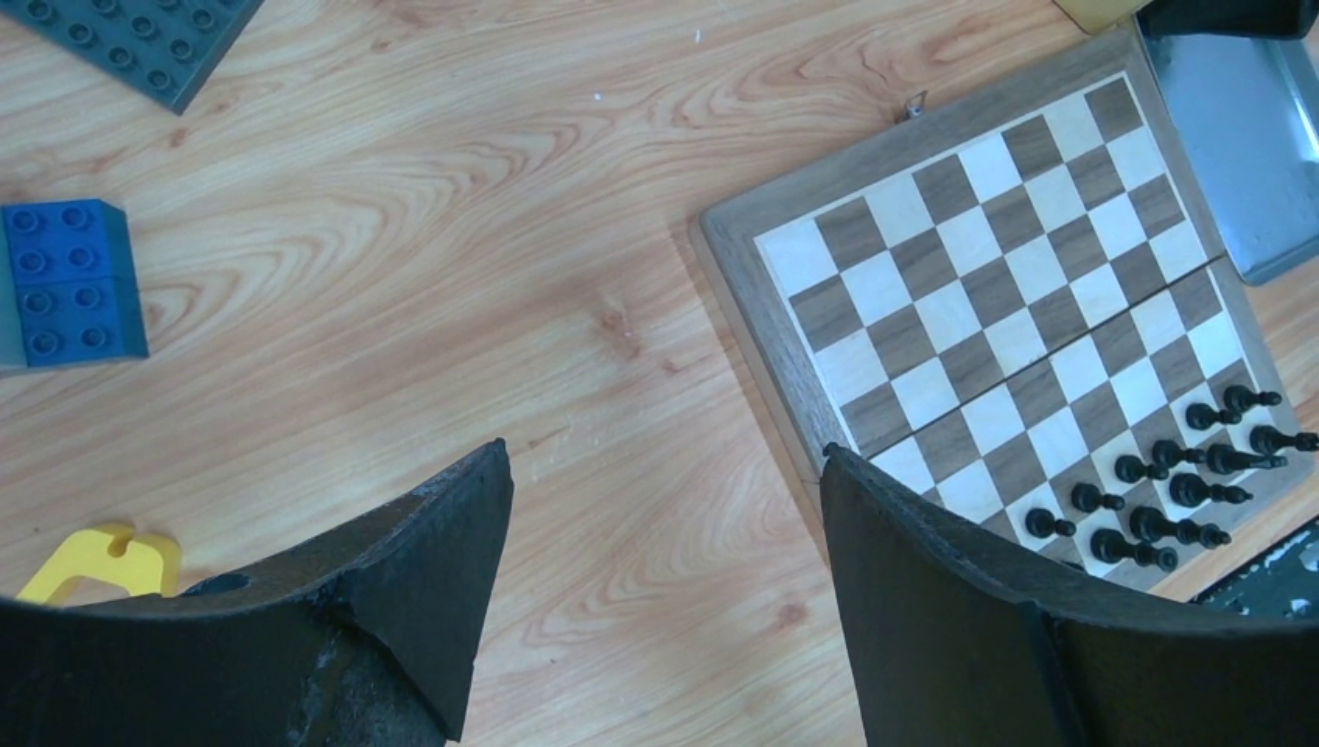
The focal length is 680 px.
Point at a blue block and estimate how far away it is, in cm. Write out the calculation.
Location: (66, 234)
Edges: (66, 201), (68, 281)
Apparent span = sqrt((68 - 66)**2 + (281 - 201)**2) = 80 px
Real span ~ 3.1 cm
Distance = focal length * real span / apparent span = 680 * 3.1 / 80 = 26.4 cm
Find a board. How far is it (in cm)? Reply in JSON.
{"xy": [982, 287], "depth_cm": 35.1}
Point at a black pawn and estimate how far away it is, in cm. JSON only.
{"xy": [1041, 525], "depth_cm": 34.9}
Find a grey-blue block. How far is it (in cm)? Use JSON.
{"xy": [157, 42], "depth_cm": 28.3}
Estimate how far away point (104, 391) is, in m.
0.280
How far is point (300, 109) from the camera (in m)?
0.303
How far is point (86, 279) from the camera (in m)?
0.263
